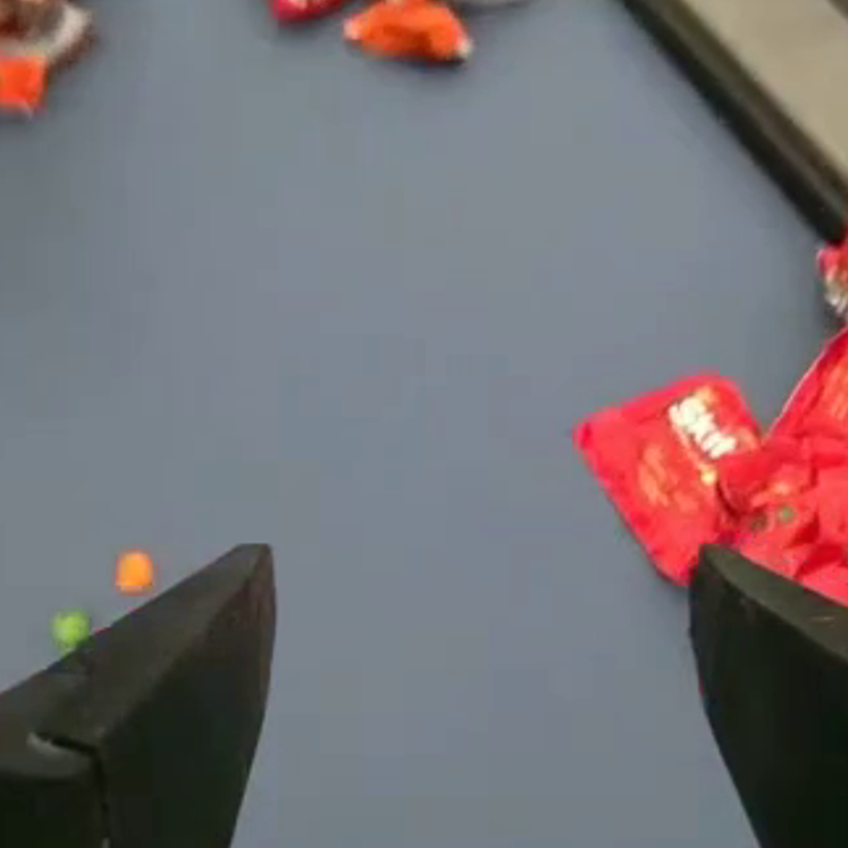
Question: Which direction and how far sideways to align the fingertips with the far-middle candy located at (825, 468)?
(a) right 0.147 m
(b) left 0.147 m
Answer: a

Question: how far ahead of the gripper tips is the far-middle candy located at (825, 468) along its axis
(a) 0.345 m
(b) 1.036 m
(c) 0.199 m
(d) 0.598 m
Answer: c

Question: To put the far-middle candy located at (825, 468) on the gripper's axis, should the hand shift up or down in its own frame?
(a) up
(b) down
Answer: b

